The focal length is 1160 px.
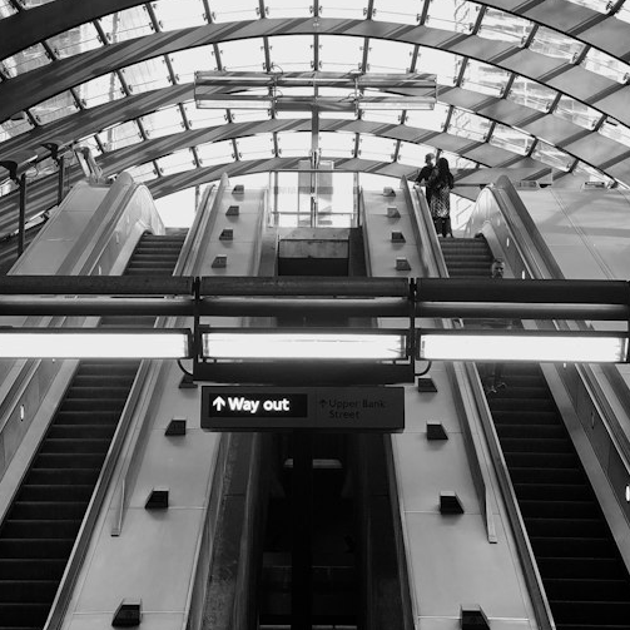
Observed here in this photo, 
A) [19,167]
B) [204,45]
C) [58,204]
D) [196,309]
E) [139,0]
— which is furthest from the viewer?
[204,45]

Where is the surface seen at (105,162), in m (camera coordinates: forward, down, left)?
(43.11, -5.70, 7.79)

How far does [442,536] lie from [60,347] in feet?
15.3

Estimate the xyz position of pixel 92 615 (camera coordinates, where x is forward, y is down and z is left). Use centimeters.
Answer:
(945, 245, 182)

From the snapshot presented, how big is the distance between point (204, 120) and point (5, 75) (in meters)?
13.7

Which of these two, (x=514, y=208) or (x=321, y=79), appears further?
(x=321, y=79)

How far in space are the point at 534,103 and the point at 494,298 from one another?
33031mm

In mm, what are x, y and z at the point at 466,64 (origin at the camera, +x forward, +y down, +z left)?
(38271, -8276, -5004)

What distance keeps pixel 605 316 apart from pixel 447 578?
11.6 ft

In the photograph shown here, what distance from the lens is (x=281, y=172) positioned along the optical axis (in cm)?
2543

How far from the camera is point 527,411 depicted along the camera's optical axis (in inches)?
584

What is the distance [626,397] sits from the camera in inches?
484

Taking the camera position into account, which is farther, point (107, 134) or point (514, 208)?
point (107, 134)

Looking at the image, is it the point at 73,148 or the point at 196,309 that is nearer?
the point at 196,309

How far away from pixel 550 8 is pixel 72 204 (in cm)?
1521

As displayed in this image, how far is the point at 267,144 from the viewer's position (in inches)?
1909

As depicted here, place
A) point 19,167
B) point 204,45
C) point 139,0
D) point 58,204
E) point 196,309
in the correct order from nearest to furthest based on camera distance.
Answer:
point 196,309 < point 19,167 < point 58,204 < point 139,0 < point 204,45

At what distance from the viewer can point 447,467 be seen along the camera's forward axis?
12.0 m

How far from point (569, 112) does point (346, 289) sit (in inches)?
1289

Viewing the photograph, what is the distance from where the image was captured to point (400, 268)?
19349 millimetres

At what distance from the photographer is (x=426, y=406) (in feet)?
44.5

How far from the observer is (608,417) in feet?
40.3

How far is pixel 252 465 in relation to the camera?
45.7 ft
